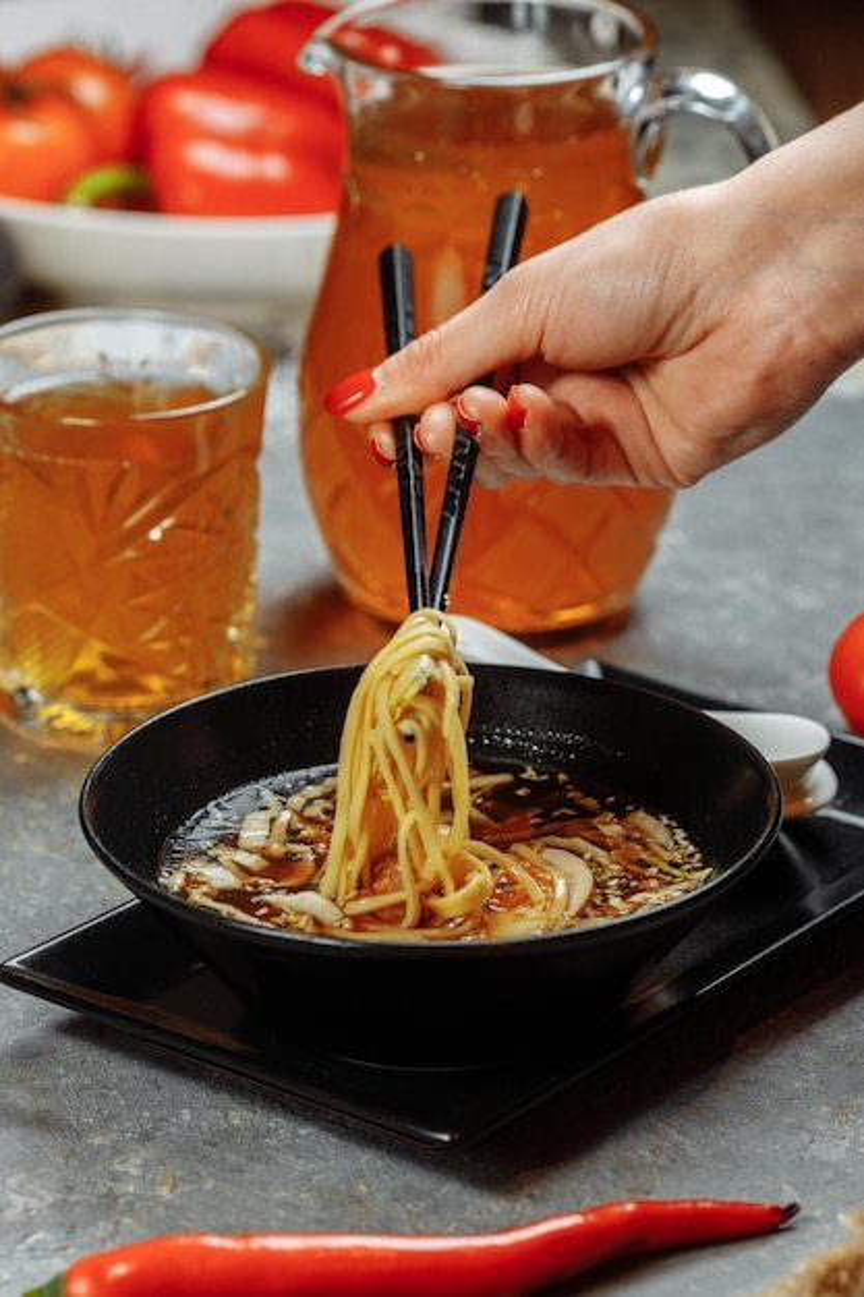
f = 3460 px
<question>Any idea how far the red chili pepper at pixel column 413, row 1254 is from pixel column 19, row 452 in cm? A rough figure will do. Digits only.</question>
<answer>30</answer>
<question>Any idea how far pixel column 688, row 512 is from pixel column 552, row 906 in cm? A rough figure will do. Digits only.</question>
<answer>38</answer>
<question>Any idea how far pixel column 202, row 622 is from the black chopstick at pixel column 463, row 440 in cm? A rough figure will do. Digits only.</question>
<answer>12</answer>
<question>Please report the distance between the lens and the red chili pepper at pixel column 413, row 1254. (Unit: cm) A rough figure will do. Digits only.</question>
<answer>70</answer>
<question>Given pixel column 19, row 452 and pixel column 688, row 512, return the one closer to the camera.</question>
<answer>pixel column 19, row 452</answer>
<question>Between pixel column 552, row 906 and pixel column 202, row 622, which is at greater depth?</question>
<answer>pixel column 202, row 622</answer>
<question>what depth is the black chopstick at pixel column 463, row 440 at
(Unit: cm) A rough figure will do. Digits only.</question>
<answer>87</answer>
